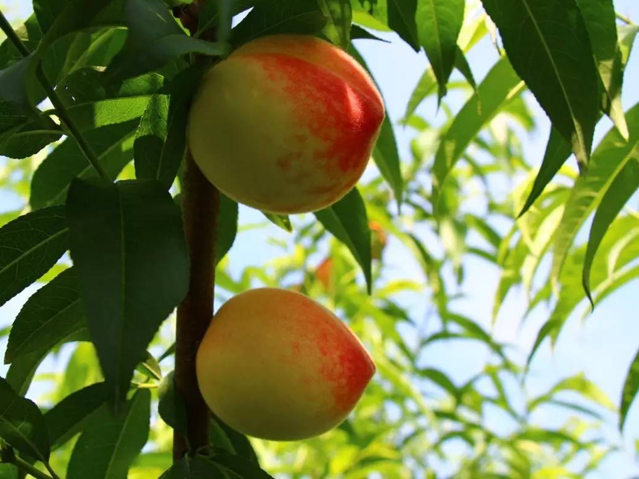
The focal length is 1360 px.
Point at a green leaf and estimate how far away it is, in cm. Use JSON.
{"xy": [126, 268], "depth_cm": 42.0}
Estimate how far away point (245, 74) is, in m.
0.464
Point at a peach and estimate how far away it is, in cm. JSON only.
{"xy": [285, 123], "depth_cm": 46.1}
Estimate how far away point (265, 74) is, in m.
0.463
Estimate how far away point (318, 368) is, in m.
0.514
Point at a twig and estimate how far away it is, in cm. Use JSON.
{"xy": [201, 283], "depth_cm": 52.4}
